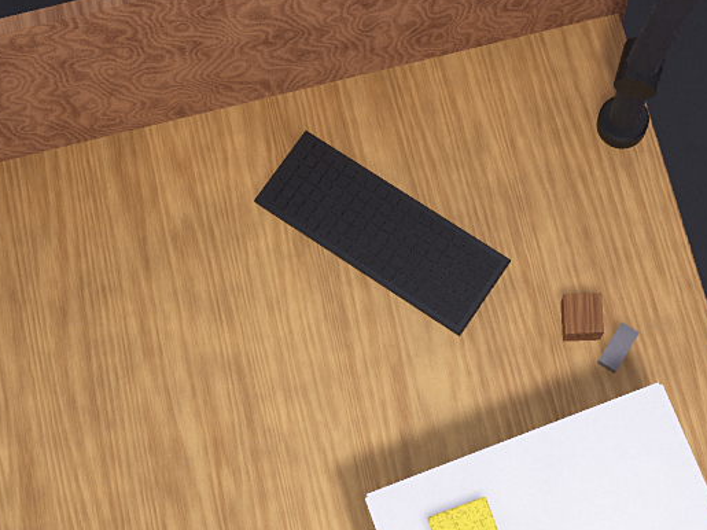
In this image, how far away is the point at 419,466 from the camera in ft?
4.841

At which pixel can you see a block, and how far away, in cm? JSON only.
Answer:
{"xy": [618, 348], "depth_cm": 146.4}

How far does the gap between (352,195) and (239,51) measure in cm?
25.5

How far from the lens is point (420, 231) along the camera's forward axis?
5.066 feet

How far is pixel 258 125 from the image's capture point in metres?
1.633

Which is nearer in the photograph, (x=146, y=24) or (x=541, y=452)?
(x=541, y=452)

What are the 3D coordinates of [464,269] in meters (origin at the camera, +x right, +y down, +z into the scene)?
(0.156, 0.007, 1.525)

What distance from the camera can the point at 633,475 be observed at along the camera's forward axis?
1155 mm

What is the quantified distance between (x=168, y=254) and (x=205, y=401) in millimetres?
223

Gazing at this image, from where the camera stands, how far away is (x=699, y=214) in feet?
7.235

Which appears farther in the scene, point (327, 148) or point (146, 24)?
point (327, 148)

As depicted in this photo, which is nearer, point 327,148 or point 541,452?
point 541,452

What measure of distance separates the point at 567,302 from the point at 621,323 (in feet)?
0.277

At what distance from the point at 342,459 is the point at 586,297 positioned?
1.311ft

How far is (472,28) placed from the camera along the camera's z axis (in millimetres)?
1566

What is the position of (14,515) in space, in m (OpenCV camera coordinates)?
(-0.466, 0.345, 1.523)

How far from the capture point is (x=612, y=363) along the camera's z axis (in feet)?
4.788

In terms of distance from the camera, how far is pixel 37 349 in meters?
1.581
